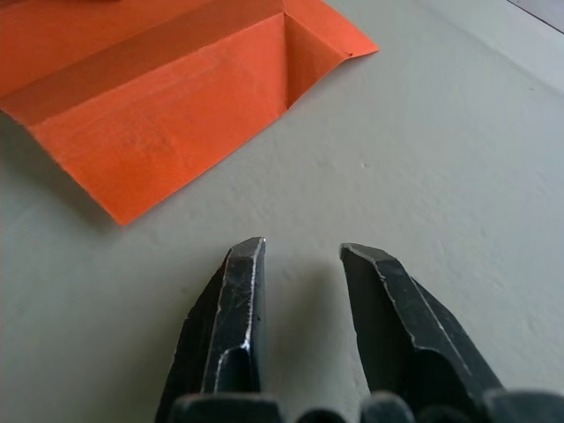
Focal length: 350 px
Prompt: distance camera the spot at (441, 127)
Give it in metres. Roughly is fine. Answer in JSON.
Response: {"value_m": 0.15}

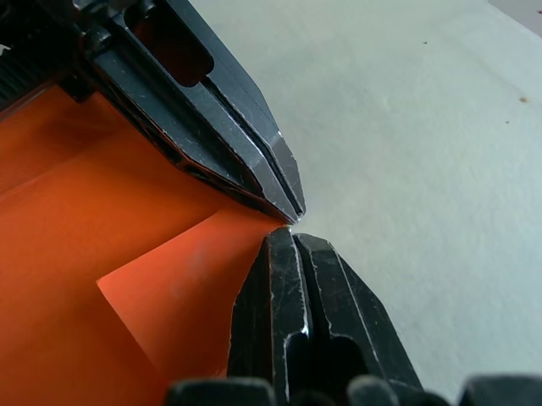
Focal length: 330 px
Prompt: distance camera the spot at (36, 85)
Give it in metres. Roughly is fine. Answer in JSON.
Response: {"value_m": 0.09}

